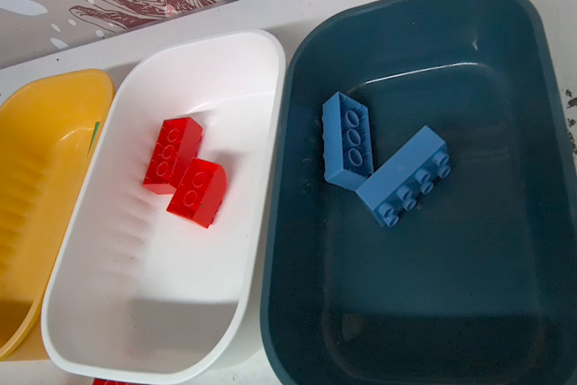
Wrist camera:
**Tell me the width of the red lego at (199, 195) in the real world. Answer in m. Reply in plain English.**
The red lego at (199, 195): about 0.037m.

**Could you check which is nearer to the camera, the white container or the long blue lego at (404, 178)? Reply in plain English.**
That's the long blue lego.

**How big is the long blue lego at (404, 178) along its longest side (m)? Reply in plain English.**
I'd guess 0.063m.

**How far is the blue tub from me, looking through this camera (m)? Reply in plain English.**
Estimated at 0.244m.

